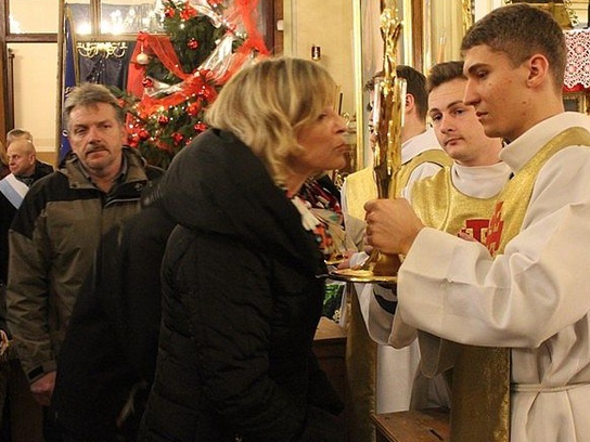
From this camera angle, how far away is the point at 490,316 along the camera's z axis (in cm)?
152

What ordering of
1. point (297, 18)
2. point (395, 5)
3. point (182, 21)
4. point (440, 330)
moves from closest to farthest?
point (440, 330)
point (395, 5)
point (182, 21)
point (297, 18)

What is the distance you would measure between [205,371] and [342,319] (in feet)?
7.48

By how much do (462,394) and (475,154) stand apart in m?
0.92

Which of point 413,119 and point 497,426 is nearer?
point 497,426

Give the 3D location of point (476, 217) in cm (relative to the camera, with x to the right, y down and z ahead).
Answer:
(55, -1, 241)

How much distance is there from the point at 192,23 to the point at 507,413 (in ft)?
13.3

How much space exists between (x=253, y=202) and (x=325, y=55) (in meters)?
7.43

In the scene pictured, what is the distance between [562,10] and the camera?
399 centimetres

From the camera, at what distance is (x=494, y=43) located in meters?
1.70

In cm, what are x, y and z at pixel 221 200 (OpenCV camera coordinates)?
(-14, -4, 153)

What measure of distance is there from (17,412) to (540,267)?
2.97 m

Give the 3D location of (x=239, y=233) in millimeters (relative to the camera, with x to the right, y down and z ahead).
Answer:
(-106, 24, 1532)

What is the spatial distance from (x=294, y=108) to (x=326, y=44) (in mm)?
7279

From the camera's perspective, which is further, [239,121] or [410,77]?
[410,77]

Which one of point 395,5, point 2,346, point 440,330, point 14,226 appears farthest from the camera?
point 2,346

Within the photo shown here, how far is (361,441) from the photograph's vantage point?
329 cm

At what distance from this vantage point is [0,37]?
10.2 meters

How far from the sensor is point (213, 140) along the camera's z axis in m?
1.62

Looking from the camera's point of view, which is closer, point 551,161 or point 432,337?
point 551,161

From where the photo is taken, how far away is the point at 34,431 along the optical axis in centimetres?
378

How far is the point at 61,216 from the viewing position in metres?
2.78

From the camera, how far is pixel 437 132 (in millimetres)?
2674
